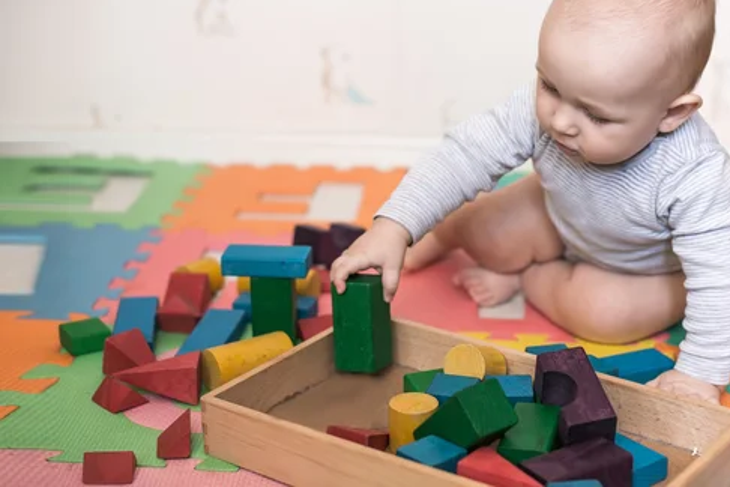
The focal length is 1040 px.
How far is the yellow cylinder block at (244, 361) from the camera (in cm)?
109.2
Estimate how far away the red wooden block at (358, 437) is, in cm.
94.0
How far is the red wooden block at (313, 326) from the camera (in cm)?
119.8
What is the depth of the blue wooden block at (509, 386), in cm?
97.5
